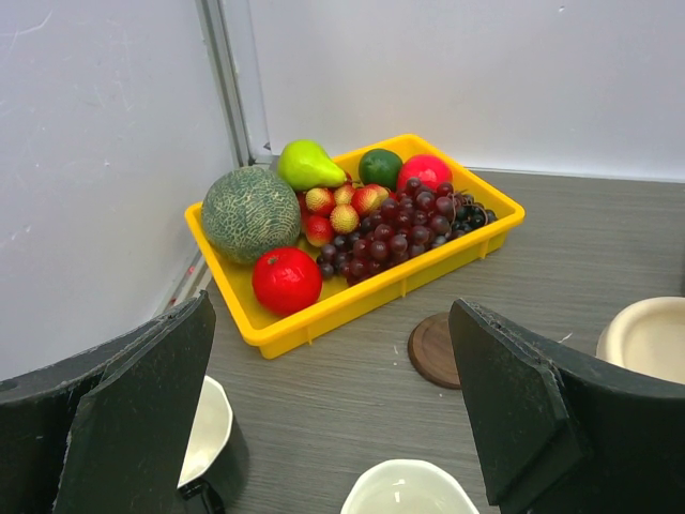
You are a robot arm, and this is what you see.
Q: What's the depth to the spot at pixel (47,168) in cm? Format: JSON
A: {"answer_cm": 37.1}
Q: What's the depth to the spot at pixel (556,72) in cm? Format: JSON
A: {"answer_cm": 60.1}
Q: What's the depth to the spot at pixel (210,220) in cm? Format: JSON
A: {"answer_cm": 47.6}
